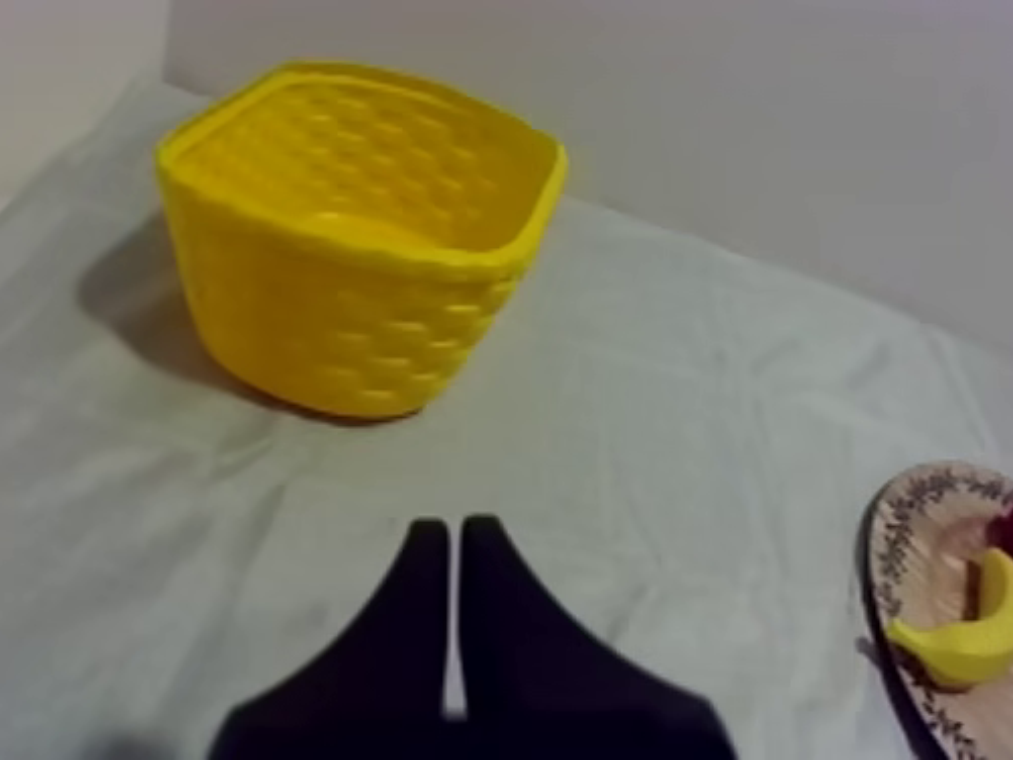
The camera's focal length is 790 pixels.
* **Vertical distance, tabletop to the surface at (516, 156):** 3.5 in.
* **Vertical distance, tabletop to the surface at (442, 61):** 3.4 in.
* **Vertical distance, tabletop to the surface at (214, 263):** 3.0 in.
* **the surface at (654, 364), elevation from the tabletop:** 0.0 in.
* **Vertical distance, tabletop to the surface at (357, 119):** 3.0 in.
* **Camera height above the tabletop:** 11.0 in.
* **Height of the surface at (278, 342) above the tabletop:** 1.7 in.
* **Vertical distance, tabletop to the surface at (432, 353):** 2.1 in.
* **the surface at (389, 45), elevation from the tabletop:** 3.5 in.
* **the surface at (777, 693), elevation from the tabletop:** 0.0 in.
